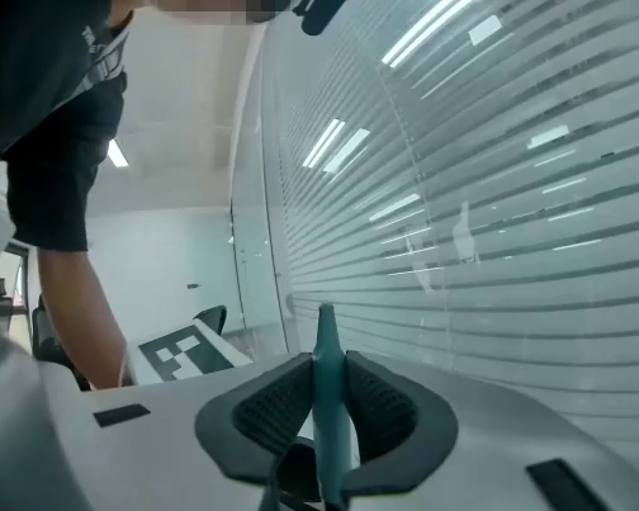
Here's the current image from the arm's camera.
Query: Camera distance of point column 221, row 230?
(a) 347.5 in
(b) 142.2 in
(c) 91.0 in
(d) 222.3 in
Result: (b)
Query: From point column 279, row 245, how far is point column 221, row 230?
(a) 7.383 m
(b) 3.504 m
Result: (b)
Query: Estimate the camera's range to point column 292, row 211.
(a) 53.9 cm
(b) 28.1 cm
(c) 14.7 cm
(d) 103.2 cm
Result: (a)
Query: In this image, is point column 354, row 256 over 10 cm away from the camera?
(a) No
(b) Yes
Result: (b)
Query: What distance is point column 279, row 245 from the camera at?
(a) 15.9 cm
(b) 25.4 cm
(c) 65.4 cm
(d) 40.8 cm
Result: (c)
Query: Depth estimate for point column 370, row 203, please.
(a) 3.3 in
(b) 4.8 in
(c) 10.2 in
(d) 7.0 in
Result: (c)
